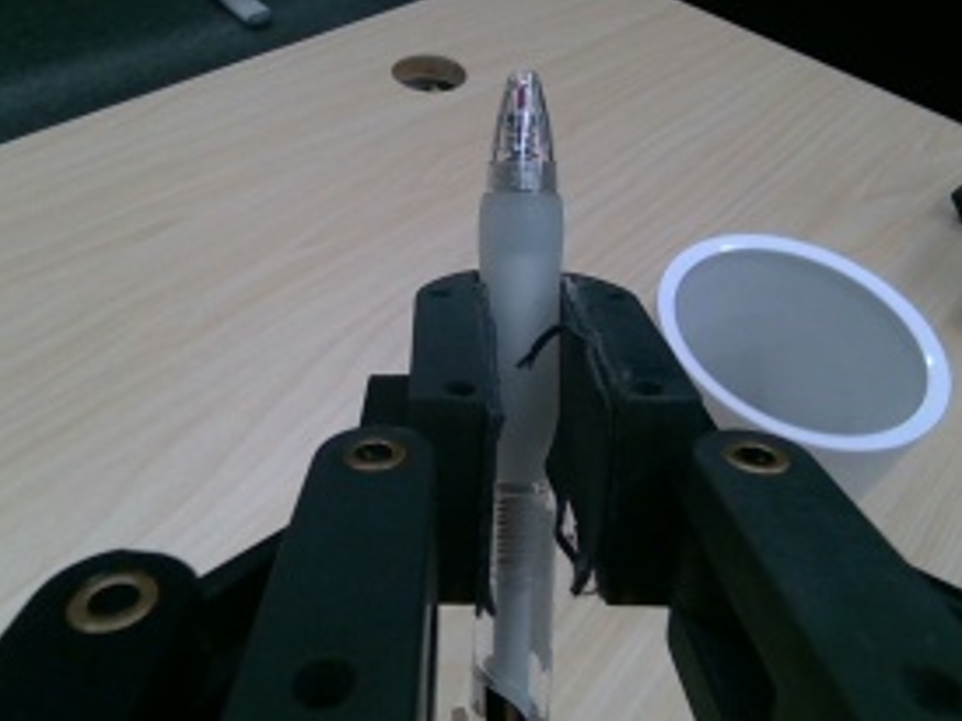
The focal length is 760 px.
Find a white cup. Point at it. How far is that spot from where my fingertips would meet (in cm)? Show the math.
Where the fingertips would meet: pixel (523, 344), depth ≈ 11.2 cm
White cup: pixel (806, 348), depth ≈ 27.4 cm
Forward = object depth - fingertip depth = 27.4 - 11.2 = 16.2 cm
Right of the fingertips ≈ 11.8 cm
Down from the fingertips ≈ 1.1 cm
Distance = √(forward² + right² + down²) = √(16.2² + 11.8² + 1.1²) = 20.1 cm
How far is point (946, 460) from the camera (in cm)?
31.5
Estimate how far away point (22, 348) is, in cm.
31.8
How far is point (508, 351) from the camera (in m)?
0.092
